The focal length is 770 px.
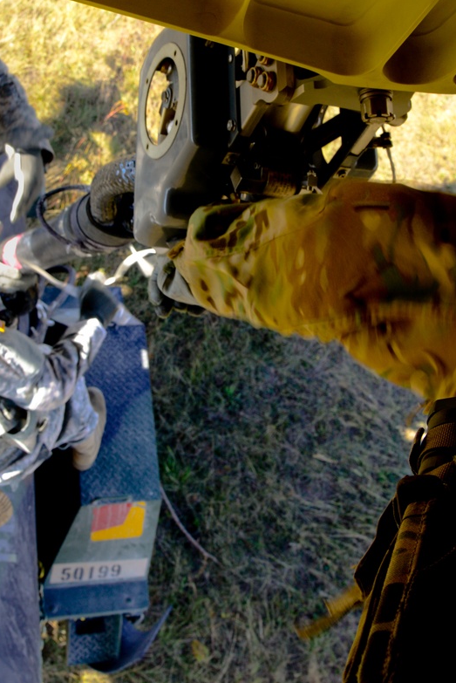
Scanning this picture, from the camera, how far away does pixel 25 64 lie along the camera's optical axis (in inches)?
184

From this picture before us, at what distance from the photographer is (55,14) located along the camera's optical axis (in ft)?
15.7

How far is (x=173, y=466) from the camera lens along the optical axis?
3.95 meters

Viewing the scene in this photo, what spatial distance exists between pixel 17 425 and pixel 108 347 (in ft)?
2.36

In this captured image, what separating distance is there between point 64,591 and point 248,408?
128 centimetres

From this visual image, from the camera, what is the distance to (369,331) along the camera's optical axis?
1314mm

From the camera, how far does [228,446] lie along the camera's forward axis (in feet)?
13.1

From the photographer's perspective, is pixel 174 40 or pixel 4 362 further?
pixel 4 362

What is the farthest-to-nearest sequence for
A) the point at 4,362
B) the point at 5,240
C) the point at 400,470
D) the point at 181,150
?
1. the point at 400,470
2. the point at 5,240
3. the point at 4,362
4. the point at 181,150

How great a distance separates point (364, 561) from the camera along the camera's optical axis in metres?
1.21

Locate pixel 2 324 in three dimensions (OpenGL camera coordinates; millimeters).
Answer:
(-805, 64, -2767)

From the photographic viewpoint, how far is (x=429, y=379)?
136 cm

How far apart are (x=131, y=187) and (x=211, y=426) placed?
2.04 meters

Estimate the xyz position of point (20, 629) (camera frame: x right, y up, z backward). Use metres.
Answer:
(-0.71, -0.98, -2.82)

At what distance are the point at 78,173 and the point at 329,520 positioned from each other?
7.78ft

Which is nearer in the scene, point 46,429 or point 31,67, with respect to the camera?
point 46,429

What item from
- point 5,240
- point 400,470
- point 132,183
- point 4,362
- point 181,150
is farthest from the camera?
point 400,470

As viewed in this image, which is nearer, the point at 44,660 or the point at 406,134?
the point at 44,660

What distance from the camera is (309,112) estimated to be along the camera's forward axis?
177 centimetres

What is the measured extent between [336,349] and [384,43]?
10.3 ft

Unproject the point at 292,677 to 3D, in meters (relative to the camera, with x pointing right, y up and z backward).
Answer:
(0.29, -1.49, -3.73)

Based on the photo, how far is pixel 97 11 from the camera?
4714 mm

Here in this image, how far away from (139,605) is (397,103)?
246 cm
